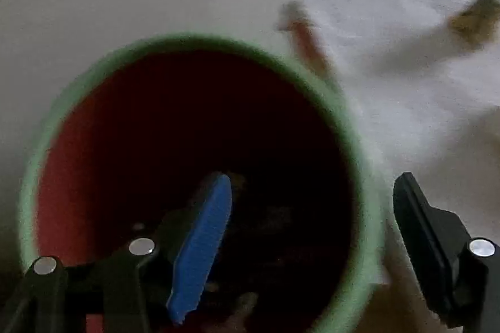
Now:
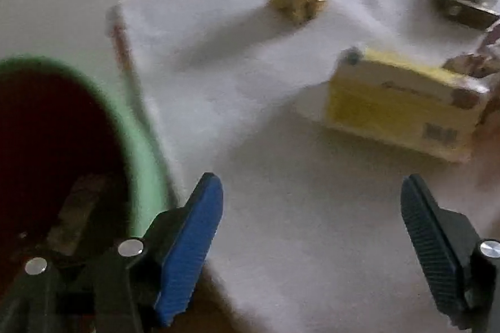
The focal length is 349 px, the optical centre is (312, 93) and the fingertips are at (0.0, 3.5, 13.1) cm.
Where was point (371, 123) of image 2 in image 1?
out of view
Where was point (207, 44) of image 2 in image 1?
[396, 53]
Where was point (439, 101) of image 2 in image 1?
out of view
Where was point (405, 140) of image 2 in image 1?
out of view
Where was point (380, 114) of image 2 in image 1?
out of view
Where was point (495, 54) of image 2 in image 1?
out of view
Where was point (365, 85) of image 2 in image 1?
out of view
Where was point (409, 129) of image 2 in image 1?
out of view
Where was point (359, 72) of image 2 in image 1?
out of view
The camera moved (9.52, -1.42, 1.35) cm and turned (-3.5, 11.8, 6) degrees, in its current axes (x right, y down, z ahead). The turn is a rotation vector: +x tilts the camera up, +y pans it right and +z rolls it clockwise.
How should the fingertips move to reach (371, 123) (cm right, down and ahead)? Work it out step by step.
In image 1: out of view, so can't triangulate
Estimated depth ≈ 23.6 cm
Right of the camera = (x - centre x) * depth / focal length = (371 - 312) * 23.6 / 349 = 4.0 cm
Down from the camera = (y - centre y) * depth / focal length = (123 - 93) * 23.6 / 349 = 2.0 cm
From the fingertips = (right, down, depth) - fingertips = (4.0, 2.0, 23.6) - (0.0, 3.5, 13.1) = (4.0, -1.5, 10.5) cm
Would the fingertips close on that exact spot? no
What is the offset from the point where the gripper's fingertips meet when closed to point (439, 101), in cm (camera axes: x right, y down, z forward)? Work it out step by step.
In image 1: out of view, so can't triangulate
Estimated depth ≈ 22.7 cm
Right of the camera ≈ 8.7 cm
Down from the camera ≈ 0.5 cm
From the fingertips = (right, down, depth) - fingertips = (8.7, 0.5, 22.7) - (0.0, 3.5, 13.1) = (8.7, -3.0, 9.6) cm
Would the fingertips close on that exact spot? no
